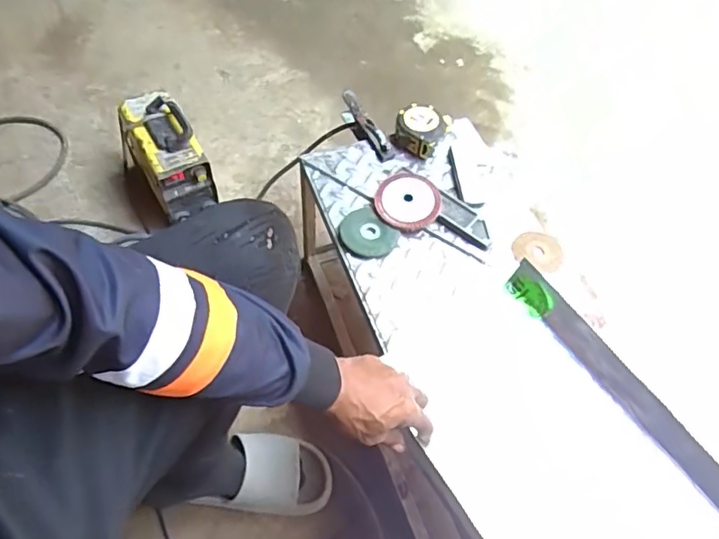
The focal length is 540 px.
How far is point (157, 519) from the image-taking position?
84.5 cm

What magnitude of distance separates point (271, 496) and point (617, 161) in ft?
3.812

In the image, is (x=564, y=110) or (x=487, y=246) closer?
(x=487, y=246)

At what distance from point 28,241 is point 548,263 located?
656 millimetres

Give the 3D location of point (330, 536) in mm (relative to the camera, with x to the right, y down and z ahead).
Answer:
(-45, 413, 840)

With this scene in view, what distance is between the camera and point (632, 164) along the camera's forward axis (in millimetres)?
1380

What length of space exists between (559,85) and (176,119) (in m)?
0.951

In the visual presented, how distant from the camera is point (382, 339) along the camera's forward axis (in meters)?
0.701

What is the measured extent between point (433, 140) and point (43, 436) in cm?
67.6

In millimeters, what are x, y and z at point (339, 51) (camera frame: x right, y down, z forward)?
(-55, -592, 1450)

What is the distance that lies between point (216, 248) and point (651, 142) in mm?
1301

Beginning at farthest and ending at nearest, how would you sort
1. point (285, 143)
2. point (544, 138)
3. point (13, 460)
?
point (544, 138), point (285, 143), point (13, 460)

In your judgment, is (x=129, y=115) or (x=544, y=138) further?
(x=544, y=138)

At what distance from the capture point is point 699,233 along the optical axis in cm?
132.9

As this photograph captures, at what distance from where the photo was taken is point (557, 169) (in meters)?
1.450

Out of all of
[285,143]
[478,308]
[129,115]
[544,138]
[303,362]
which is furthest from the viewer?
[544,138]

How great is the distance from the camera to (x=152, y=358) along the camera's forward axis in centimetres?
36.5

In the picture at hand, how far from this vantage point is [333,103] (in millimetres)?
1337

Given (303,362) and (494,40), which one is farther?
(494,40)

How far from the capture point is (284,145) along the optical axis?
127.4cm

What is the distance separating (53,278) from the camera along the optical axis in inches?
11.76

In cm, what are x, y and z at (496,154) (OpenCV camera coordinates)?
(23.4, -19.6, 91.5)

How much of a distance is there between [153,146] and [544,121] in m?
0.977
